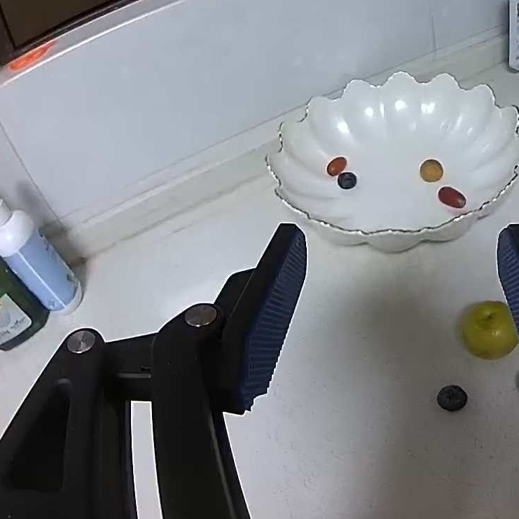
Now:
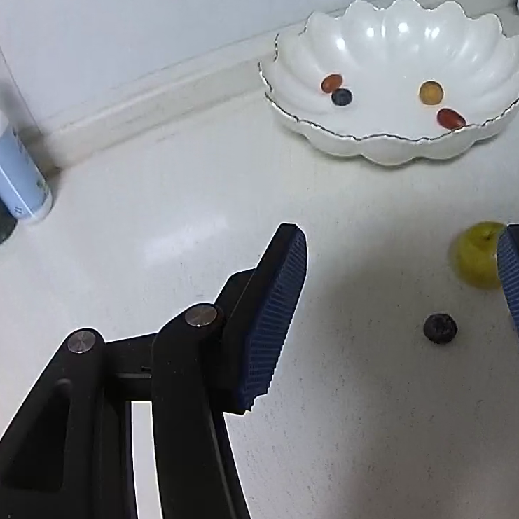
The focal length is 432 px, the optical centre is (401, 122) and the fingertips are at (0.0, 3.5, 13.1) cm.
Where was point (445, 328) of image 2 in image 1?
[456, 397]
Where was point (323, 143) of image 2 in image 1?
[332, 236]
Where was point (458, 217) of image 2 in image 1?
[462, 295]
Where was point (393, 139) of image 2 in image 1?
[398, 232]
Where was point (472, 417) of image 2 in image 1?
[484, 471]
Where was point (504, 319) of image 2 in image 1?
[510, 381]
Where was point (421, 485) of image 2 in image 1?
out of view
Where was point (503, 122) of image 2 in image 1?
[500, 200]
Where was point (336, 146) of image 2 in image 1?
[344, 237]
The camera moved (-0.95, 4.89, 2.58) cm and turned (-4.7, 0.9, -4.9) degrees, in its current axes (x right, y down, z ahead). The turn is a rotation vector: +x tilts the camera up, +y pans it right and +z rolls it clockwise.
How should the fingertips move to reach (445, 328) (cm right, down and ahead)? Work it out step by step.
Match in image 1: (456, 397)
Lens distortion: too large to triangulate
Estimated depth: about 26.2 cm
Right of the camera: about 2.9 cm
Down from the camera: about 13.6 cm
From the fingertips = (right, down, depth) - fingertips = (2.9, 13.6, 26.2) - (0.0, 3.5, 13.1) = (2.9, 10.1, 13.1) cm
Between the fingers? no
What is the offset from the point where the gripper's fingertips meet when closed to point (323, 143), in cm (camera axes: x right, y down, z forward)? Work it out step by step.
Match in image 1: (332, 236)
Lens distortion: too large to triangulate
Estimated depth: about 36.4 cm
Right of the camera = (x - centre x) * depth / focal length = (323 - 401) * 36.4 / 432 = -6.6 cm
Down from the camera = (y - centre y) * depth / focal length = (143 - 122) * 36.4 / 432 = 1.8 cm
From the fingertips = (right, down, depth) - fingertips = (-6.6, 1.8, 36.4) - (0.0, 3.5, 13.1) = (-6.6, -1.7, 23.3) cm
Between the fingers? no
